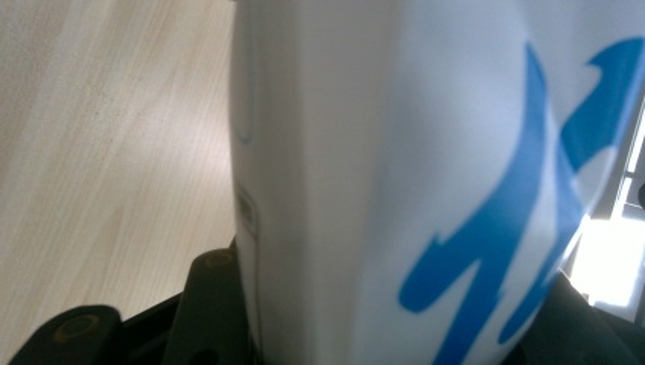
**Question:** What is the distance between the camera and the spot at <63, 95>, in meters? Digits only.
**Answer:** 0.134

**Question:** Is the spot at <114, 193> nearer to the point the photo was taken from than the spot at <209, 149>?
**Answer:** Yes

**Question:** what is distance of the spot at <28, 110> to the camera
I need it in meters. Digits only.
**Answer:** 0.123

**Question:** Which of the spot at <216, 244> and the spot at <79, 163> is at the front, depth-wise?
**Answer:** spot at <79, 163>

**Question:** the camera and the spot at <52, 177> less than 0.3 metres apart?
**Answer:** Yes

